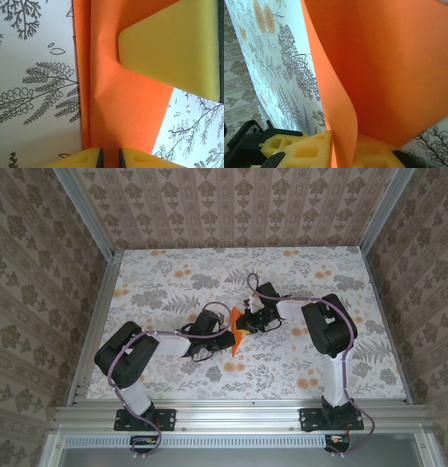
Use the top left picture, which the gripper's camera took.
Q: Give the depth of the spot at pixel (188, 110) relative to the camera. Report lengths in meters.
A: Roughly 0.157 meters.
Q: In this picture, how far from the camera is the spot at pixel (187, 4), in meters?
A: I'd estimate 0.065 meters.
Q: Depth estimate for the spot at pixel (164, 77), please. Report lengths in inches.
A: 3.0 inches or so.
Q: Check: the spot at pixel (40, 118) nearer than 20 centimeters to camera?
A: Yes
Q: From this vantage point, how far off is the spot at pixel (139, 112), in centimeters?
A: It's roughly 10.5 centimeters from the lens.
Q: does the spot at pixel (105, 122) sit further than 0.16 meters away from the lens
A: No
